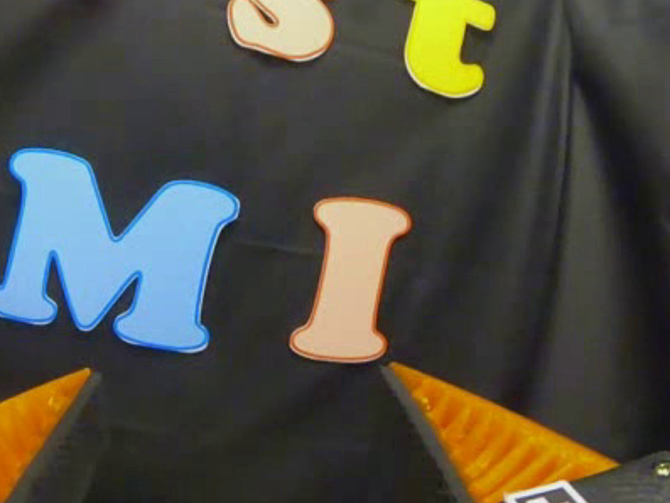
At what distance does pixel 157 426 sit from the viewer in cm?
71.7

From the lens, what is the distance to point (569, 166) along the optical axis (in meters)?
0.881

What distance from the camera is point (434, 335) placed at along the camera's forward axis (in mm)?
839

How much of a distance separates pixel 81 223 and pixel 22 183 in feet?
0.347

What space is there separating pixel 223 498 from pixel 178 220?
0.496 m

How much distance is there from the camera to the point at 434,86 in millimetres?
834

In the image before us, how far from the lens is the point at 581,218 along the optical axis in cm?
84.6

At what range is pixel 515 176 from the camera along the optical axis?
0.867 m

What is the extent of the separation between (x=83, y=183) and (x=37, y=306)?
20.7 centimetres

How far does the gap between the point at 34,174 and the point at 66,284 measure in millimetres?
178

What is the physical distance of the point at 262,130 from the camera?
751 millimetres

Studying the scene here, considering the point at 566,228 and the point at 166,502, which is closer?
the point at 166,502

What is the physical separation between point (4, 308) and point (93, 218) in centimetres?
19.6

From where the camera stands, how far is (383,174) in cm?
81.6

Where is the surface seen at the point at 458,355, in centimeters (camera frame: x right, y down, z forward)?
(20.1, 19.4, 84.5)

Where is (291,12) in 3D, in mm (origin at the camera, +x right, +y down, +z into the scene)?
(-58, -415, 754)

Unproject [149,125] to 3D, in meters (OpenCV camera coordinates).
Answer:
(-0.256, -0.194, 0.695)

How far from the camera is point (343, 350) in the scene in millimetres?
800

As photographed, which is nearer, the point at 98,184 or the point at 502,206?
the point at 98,184

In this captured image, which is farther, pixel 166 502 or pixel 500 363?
pixel 500 363

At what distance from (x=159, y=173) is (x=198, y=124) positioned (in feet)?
0.319
